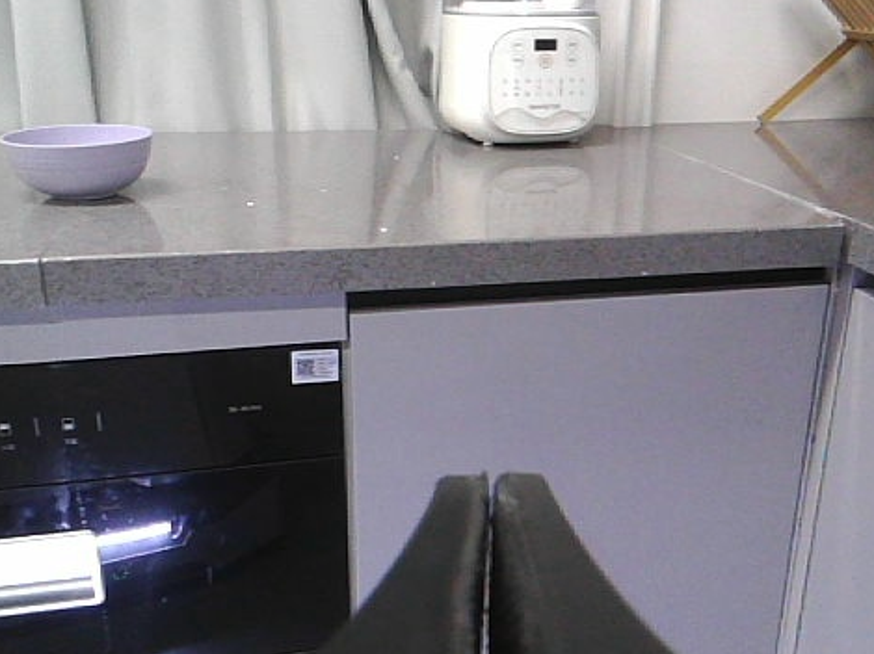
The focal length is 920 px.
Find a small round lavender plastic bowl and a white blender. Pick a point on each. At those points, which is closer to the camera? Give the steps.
Small round lavender plastic bowl: at (62, 160), depth ~ 83.3 cm
White blender: at (517, 71), depth ~ 115.8 cm
Comparison: 83.3 < 115.8
Closer: small round lavender plastic bowl
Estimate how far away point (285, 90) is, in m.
1.33
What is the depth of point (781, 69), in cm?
146.7
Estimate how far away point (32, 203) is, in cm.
87.1
